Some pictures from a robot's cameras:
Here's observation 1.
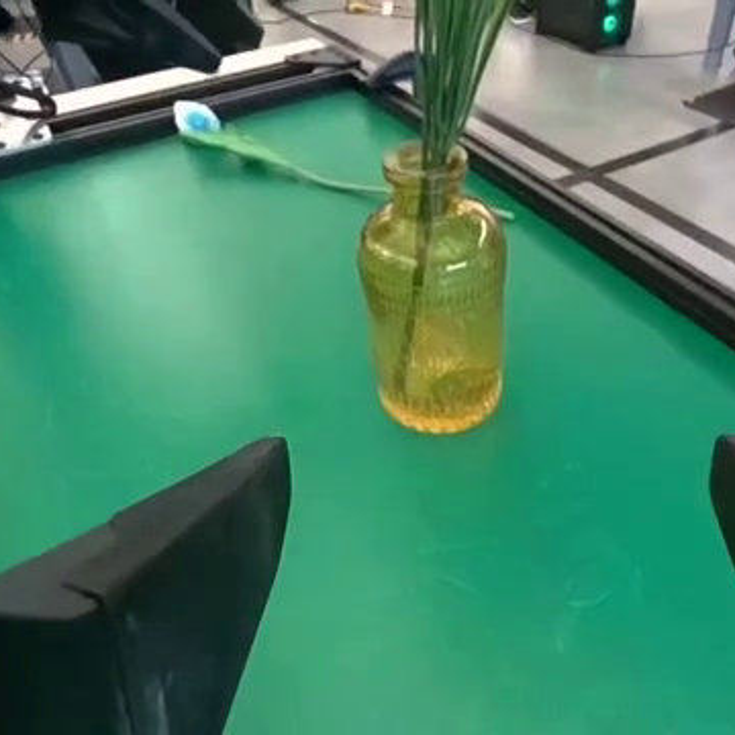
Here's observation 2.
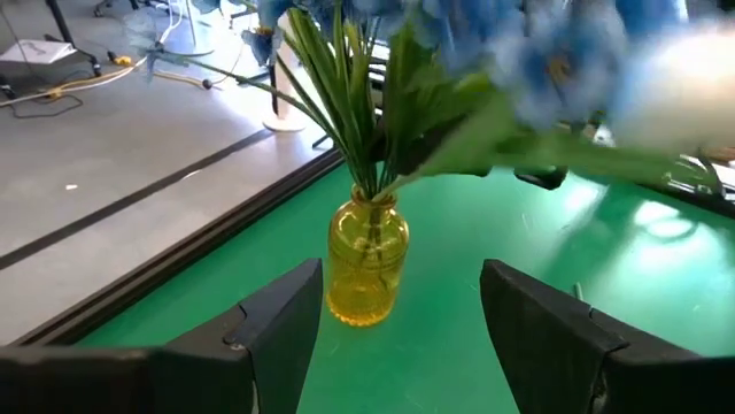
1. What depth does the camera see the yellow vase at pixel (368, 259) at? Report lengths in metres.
0.277 metres
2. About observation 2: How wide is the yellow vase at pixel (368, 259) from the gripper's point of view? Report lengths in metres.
0.062 metres
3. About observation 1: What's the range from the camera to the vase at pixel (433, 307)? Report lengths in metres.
0.265 metres
